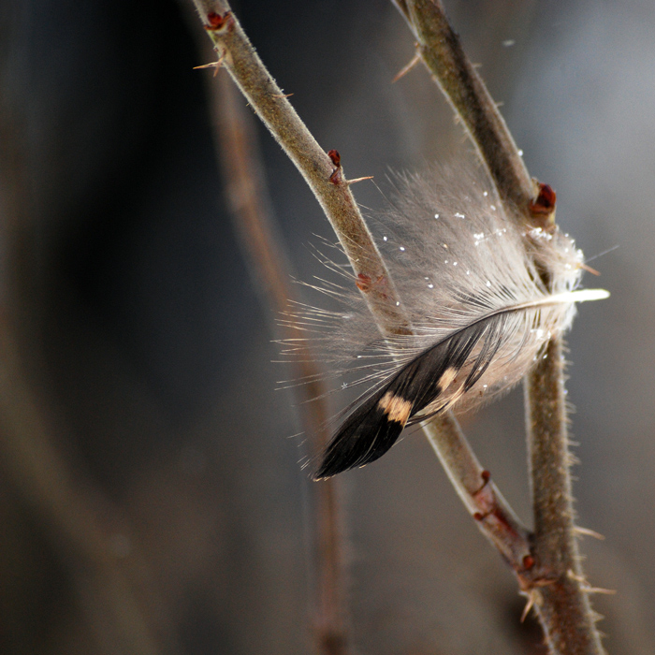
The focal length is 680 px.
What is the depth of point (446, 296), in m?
0.109
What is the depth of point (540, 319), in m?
0.115
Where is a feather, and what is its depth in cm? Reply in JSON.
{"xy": [446, 312], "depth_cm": 10.8}
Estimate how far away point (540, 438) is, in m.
0.120
